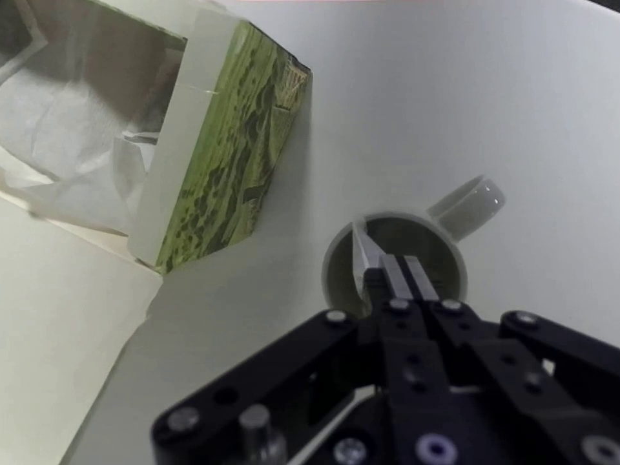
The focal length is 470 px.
Prompt: what is distance of the point at <232, 336> to the camera
(1) 0.38m
(2) 0.81m
(3) 0.18m
(4) 1.72m
Response: (1)

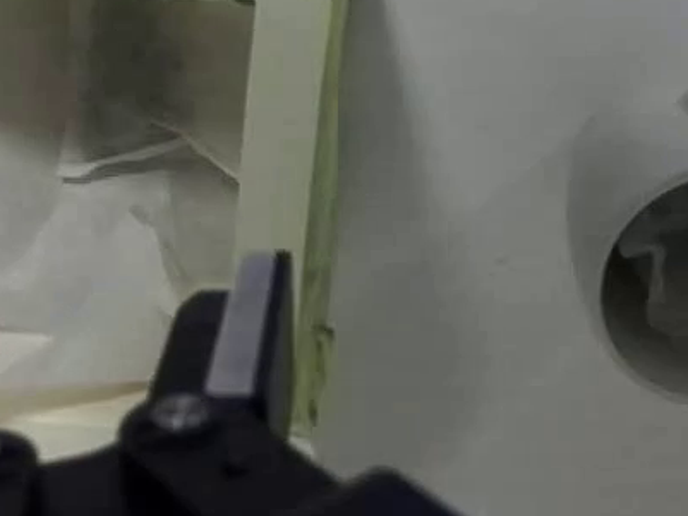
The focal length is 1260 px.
Prompt: what is distance of the teabag at <671, 273> to the camera
(1) 0.22m
(2) 0.38m
(3) 1.15m
(4) 0.66m
Response: (2)

